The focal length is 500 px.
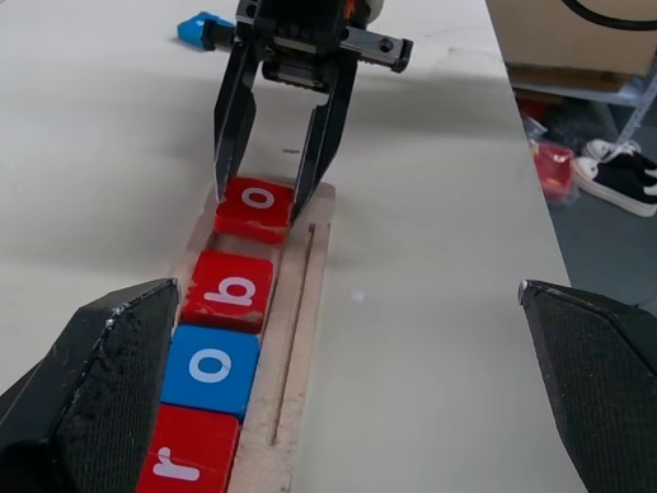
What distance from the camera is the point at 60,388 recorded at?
0.060m

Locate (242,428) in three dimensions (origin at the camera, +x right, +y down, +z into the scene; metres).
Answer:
(-0.026, 0.056, 0.151)

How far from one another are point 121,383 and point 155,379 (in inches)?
0.62

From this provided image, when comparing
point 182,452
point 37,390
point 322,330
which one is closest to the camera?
point 37,390

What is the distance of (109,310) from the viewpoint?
0.072m

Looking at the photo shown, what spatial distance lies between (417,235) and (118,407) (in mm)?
172

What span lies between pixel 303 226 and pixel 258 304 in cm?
5.0

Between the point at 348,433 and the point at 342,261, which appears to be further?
the point at 342,261

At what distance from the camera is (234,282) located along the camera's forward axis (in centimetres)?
18.7

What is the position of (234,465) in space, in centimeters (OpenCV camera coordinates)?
(-2.7, 6.3, 14.2)

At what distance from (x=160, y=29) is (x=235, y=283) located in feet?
0.812

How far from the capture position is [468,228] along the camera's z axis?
0.235m

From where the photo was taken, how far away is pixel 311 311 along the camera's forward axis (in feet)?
0.609

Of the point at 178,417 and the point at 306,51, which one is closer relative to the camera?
the point at 178,417

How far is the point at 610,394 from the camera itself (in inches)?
2.91

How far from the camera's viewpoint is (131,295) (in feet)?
0.267

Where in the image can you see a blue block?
[191,29]

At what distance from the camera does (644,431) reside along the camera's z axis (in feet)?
0.219
